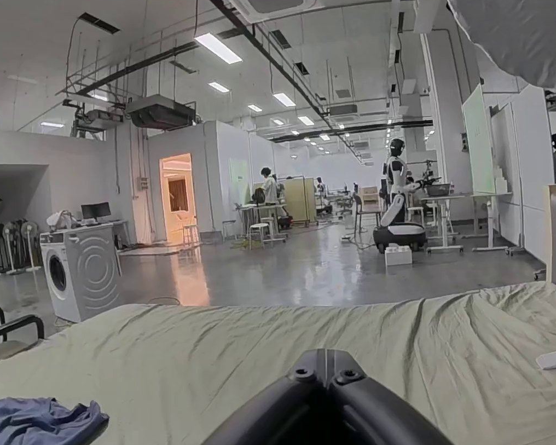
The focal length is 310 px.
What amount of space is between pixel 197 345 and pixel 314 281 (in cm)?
255.4

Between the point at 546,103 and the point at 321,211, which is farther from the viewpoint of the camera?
the point at 321,211

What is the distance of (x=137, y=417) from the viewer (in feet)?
1.829

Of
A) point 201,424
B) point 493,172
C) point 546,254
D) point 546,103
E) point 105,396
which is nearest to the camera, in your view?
point 201,424

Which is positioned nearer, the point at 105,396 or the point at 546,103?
the point at 105,396

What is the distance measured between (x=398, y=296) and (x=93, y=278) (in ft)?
8.938

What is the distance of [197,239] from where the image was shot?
7661 millimetres

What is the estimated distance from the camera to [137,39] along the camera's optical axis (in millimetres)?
6150

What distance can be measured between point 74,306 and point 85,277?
0.914ft

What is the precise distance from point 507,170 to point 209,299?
3.823 meters

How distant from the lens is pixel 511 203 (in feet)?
9.962

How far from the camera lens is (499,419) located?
0.378 meters

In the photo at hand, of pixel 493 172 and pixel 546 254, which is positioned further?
pixel 493 172

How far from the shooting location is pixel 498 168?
3.091m

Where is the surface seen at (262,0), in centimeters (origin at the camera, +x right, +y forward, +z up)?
(-26.9, 303.6, 257.2)

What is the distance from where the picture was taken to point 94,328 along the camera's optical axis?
43.84 inches

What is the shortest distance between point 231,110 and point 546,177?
7749 millimetres

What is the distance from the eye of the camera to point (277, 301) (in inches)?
112.68

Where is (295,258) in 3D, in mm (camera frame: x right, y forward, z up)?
(261, 4640, -542)

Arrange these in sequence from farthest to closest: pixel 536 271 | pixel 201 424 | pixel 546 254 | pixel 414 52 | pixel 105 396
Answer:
pixel 414 52 → pixel 536 271 → pixel 546 254 → pixel 105 396 → pixel 201 424

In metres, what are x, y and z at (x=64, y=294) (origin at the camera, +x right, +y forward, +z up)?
(-1.994, 2.422, -0.645)

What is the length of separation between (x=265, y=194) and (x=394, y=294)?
4.830 m

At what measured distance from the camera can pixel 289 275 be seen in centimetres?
375.8
